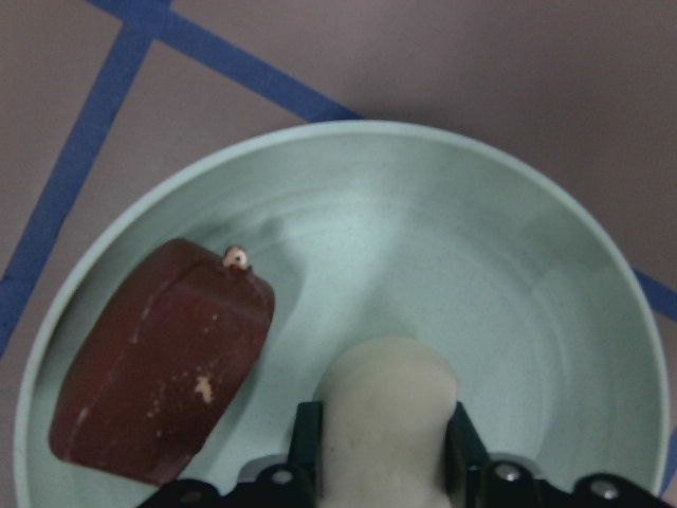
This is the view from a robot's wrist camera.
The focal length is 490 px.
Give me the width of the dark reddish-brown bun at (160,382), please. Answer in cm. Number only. 4.0
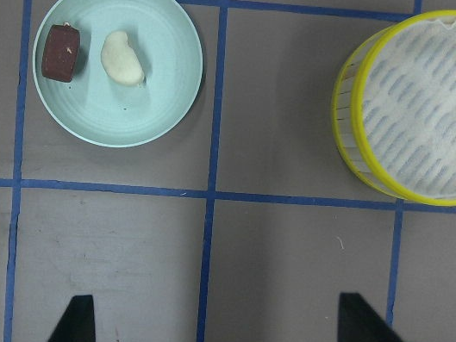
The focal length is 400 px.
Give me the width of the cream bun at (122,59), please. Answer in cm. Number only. 4.0
